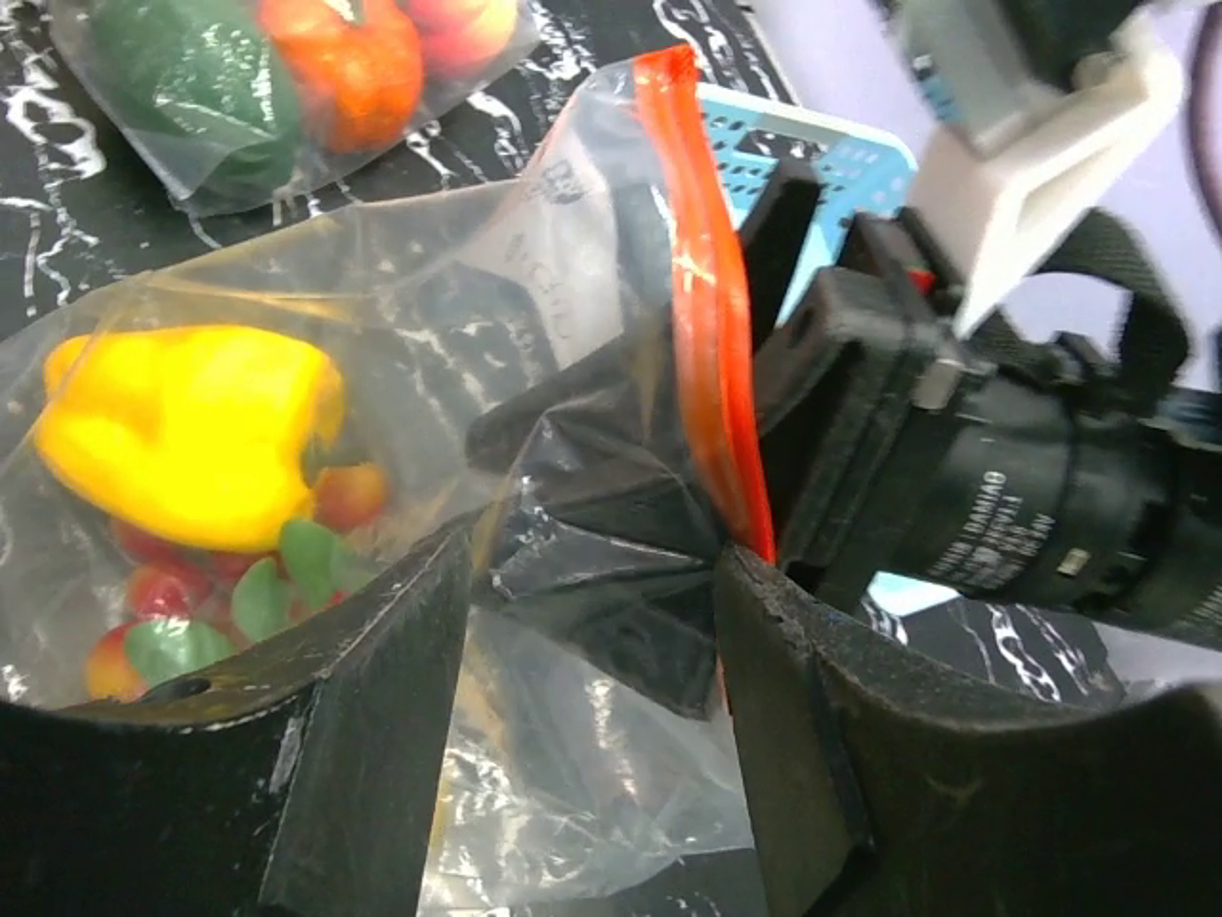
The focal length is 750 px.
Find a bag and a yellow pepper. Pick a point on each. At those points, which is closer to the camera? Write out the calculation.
Bag: pixel (252, 104), depth ≈ 27.8 cm
Yellow pepper: pixel (180, 428), depth ≈ 21.9 cm
Comparison: 21.9 < 27.8
Closer: yellow pepper
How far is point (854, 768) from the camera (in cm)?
6.8
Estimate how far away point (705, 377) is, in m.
0.12
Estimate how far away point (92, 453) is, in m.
0.22
